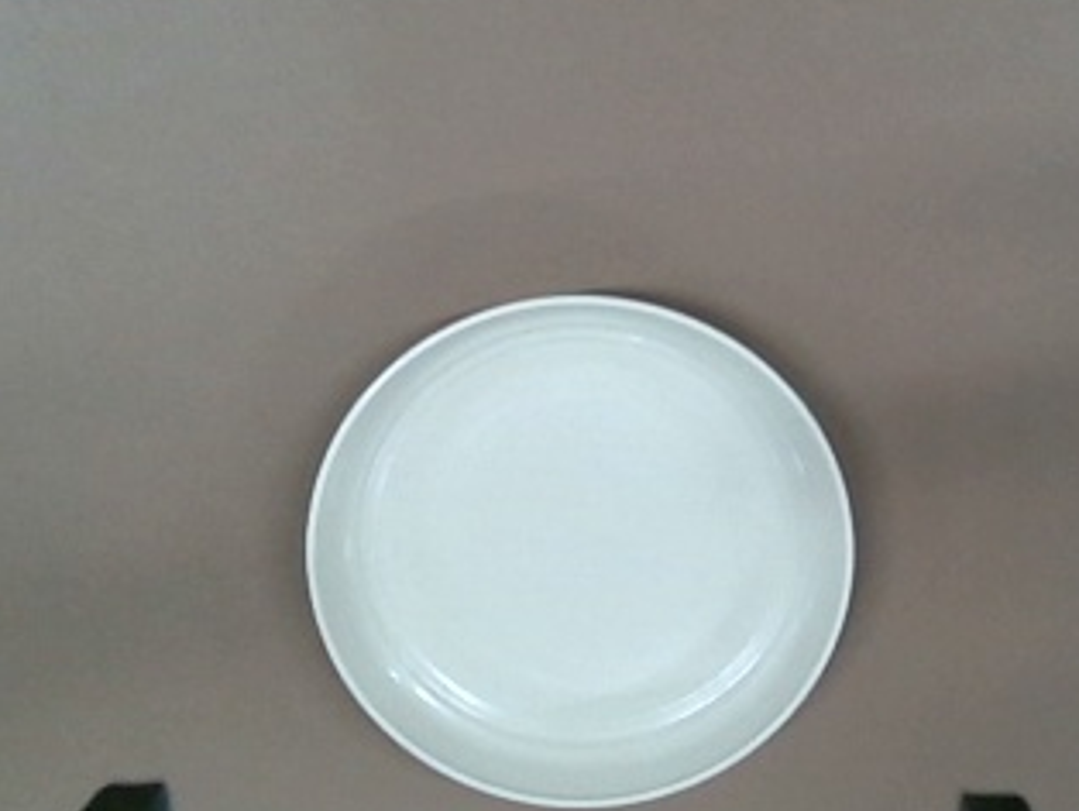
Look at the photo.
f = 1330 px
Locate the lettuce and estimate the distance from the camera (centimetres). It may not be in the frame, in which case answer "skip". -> skip
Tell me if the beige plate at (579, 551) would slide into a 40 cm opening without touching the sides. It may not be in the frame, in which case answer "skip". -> yes
